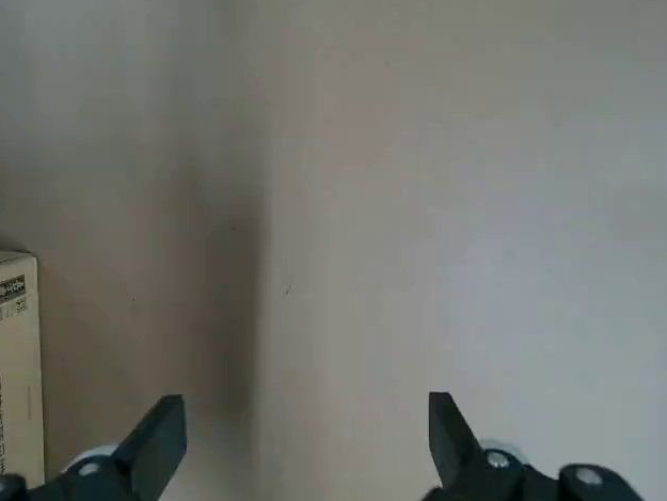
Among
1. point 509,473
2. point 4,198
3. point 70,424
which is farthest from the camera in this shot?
point 70,424

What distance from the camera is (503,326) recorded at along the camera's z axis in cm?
53.2

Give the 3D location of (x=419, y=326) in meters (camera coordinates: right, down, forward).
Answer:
(0.111, 0.097, 0.529)

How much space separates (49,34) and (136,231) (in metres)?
0.230

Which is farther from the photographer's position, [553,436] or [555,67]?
[553,436]

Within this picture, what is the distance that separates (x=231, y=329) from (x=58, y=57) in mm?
367

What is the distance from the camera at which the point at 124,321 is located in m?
0.517

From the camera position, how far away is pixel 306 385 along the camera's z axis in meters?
0.541

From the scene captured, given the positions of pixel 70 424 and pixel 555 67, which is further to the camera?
pixel 70 424

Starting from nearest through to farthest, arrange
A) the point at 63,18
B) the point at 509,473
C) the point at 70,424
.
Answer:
the point at 509,473, the point at 63,18, the point at 70,424

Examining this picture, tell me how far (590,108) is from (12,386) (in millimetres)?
737

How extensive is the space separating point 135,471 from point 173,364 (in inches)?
17.95

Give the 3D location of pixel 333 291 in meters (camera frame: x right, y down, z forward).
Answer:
(0.000, 0.051, 0.516)

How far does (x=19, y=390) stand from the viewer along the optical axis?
476mm

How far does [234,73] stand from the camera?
46.4 cm

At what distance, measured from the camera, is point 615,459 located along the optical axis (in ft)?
1.890

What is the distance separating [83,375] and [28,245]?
0.178 metres

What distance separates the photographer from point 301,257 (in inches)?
19.96

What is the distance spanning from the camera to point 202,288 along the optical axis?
0.512 metres

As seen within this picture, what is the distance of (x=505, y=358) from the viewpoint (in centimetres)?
54.1

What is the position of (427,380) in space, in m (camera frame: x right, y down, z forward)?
(0.124, 0.172, 0.544)

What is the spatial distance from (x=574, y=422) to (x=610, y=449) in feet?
0.231

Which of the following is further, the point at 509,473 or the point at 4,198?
the point at 4,198
